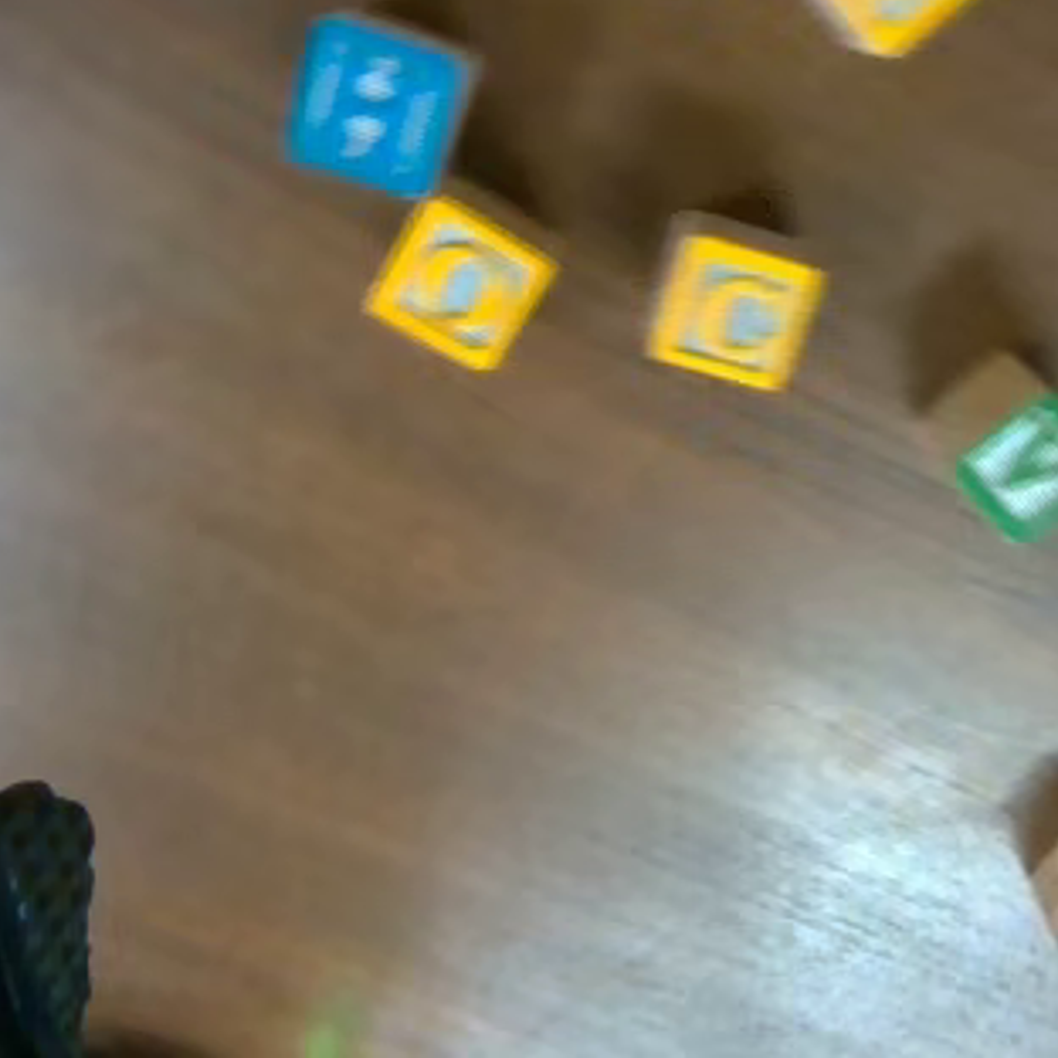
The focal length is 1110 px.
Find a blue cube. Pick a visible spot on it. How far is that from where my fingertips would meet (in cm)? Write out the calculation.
Where the fingertips would meet: pixel (622, 840), depth ≈ 9.5 cm
Blue cube: pixel (384, 79), depth ≈ 22.5 cm
Forward = object depth - fingertip depth = 22.5 - 9.5 = 13.0 cm
Right of the fingertips ≈ -5.0 cm
Down from the fingertips ≈ -11.0 cm
Distance = sqrt(forward^2 + right^2 + down^2) = sqrt(13.0^2 + (-5.0)^2 + (-11.0)^2) = 17.7 cm
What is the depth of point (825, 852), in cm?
34.8
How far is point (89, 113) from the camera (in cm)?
25.7
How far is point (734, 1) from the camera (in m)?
0.248
